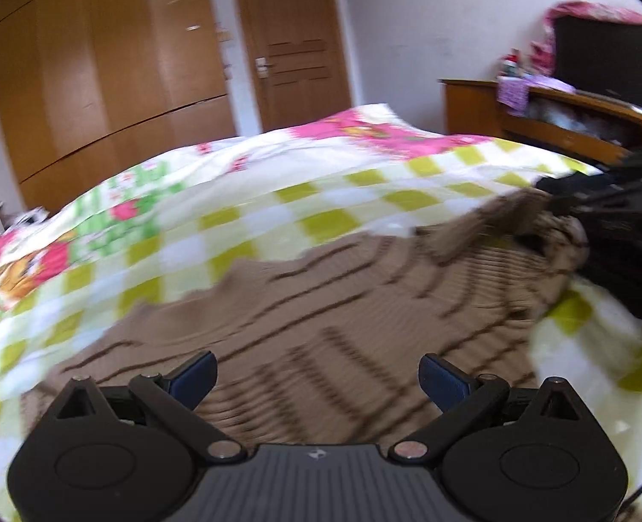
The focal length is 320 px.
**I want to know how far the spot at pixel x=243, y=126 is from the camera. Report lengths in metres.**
I'd say 2.401 m.

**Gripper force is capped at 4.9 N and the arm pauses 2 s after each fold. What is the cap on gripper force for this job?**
The gripper force is capped at 4.9 N.

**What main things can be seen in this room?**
Bed, sweater, door, wooden cabinets, dark screen, black gripper

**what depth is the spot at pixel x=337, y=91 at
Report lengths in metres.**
I'd say 2.624 m.

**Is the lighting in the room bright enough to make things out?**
Yes, fairly bright and even

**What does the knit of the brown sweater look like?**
It has a ribbed texture with darker stripes running across it.

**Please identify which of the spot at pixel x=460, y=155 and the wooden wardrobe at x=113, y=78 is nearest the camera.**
The spot at pixel x=460, y=155.

